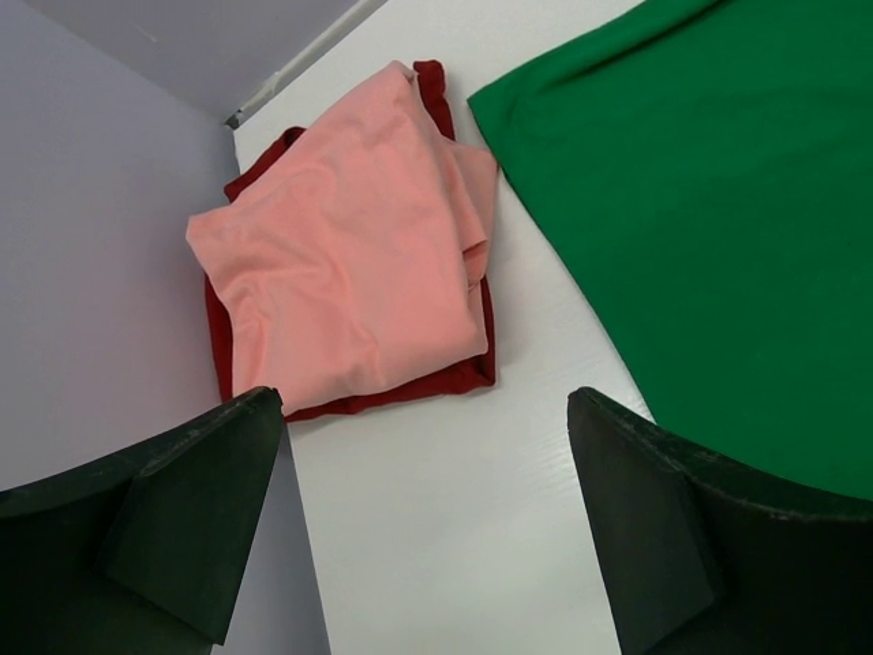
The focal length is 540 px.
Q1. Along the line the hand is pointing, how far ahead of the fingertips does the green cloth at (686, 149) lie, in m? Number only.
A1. 0.209

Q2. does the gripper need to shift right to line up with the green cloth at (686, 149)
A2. yes

